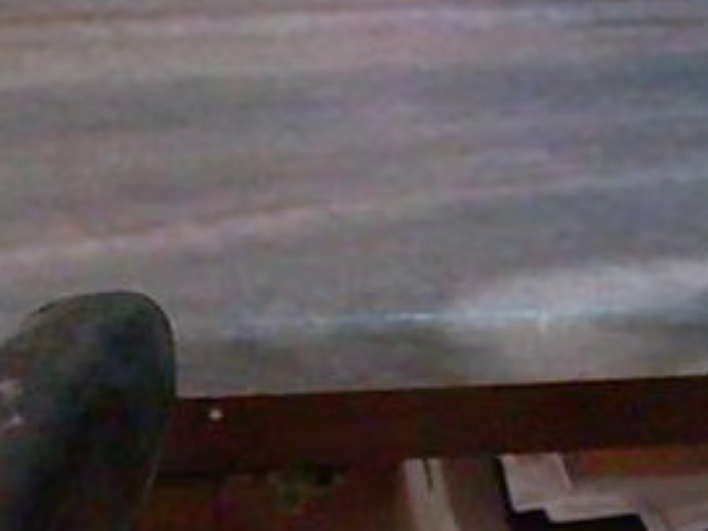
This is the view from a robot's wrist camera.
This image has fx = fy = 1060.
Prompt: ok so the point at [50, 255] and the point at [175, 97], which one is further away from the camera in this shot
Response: The point at [175, 97].

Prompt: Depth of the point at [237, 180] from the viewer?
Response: Looks like 6.8 in.

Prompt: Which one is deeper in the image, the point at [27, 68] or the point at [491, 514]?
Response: It's the point at [491, 514].

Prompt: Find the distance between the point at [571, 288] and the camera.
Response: Around 6.4 in.

